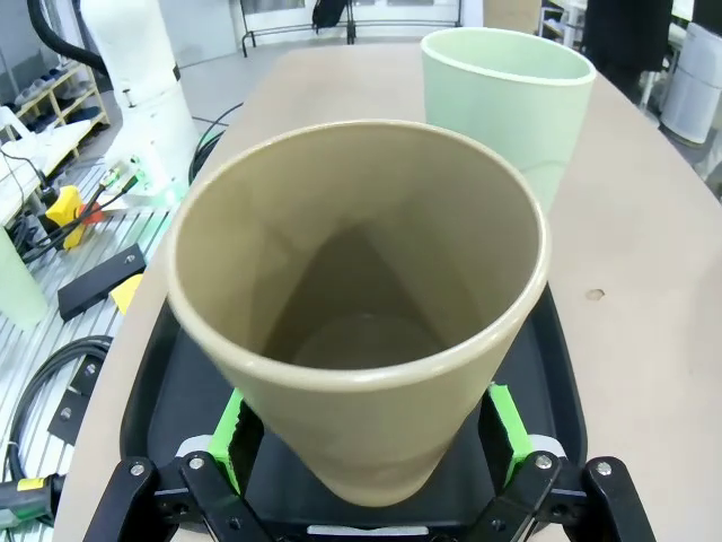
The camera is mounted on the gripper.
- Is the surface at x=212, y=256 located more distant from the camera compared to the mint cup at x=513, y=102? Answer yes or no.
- no
